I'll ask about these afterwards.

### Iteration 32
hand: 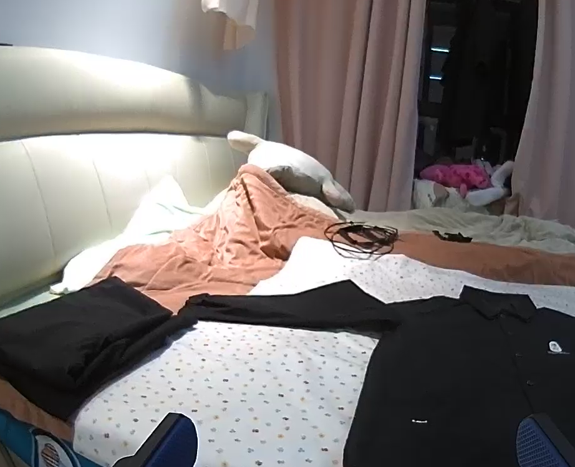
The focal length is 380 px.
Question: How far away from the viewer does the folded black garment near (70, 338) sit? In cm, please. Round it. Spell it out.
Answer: Fifty centimetres

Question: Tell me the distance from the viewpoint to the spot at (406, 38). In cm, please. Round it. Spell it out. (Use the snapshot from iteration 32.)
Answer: One hundred seventy-six centimetres

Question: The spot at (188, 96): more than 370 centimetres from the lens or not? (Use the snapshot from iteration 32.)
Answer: No


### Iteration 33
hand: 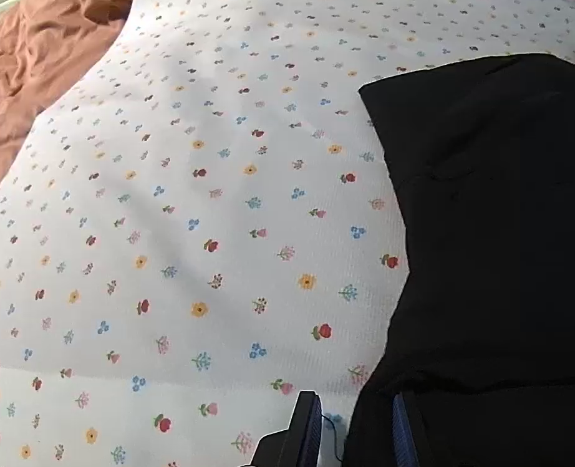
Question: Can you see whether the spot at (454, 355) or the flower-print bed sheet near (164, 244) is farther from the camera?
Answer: The flower-print bed sheet near (164, 244)

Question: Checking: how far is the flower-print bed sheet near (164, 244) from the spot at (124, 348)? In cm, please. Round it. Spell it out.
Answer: Six centimetres

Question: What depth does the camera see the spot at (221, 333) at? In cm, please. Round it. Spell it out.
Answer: Sixteen centimetres

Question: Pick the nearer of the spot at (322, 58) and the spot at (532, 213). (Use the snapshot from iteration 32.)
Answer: The spot at (532, 213)


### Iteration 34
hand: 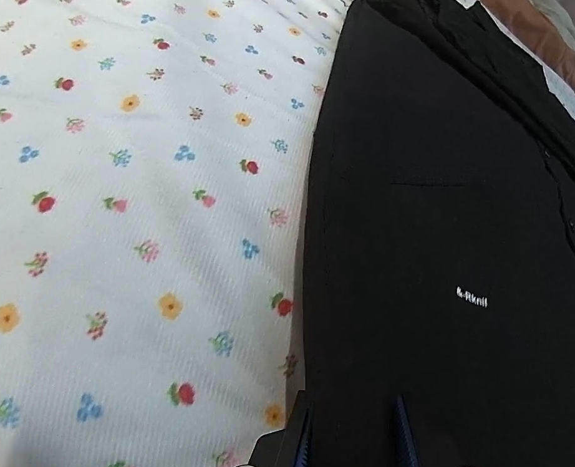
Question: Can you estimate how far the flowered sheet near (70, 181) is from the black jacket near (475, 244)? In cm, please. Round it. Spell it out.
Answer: Nineteen centimetres

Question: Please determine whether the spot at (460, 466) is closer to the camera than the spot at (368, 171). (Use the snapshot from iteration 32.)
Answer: Yes


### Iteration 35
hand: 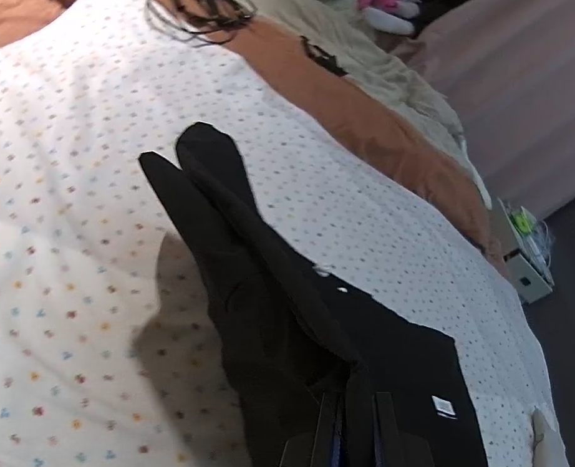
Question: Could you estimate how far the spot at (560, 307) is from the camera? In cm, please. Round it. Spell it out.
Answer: One hundred fifty-eight centimetres

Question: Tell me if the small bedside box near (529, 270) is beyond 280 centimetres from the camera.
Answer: No

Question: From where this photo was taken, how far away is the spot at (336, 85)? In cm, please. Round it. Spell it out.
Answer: Eighty-two centimetres


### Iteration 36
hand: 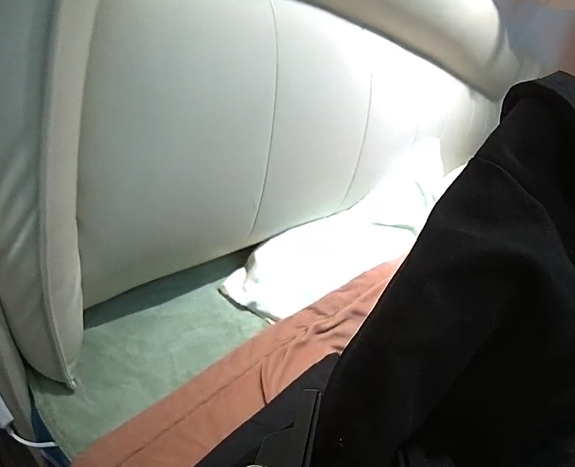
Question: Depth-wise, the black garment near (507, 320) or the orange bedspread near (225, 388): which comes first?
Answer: The black garment

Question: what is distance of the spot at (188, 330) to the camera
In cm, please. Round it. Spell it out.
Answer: Forty-eight centimetres


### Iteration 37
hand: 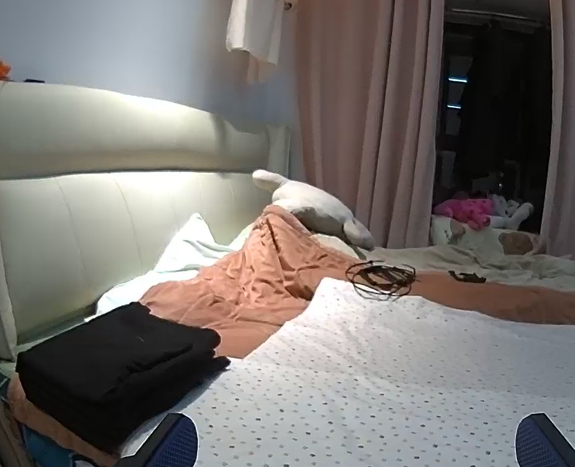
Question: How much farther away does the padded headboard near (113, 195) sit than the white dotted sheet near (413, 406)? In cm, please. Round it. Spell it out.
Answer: Fifty-one centimetres

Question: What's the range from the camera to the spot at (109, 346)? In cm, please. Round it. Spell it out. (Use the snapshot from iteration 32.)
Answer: Fifty-two centimetres

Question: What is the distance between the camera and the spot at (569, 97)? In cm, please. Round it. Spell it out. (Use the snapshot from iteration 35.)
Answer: One hundred thirty-eight centimetres

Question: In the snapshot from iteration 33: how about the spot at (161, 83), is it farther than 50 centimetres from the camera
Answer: No

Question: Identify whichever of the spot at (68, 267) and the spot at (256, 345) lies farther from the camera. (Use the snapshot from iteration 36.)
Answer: The spot at (256, 345)

